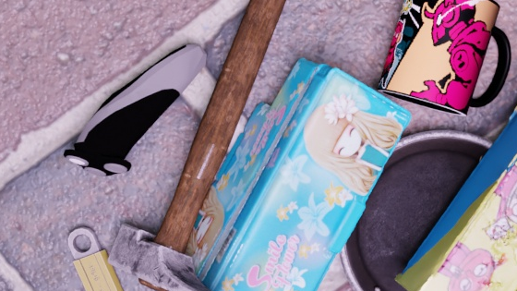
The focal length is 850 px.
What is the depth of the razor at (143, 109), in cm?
77.7
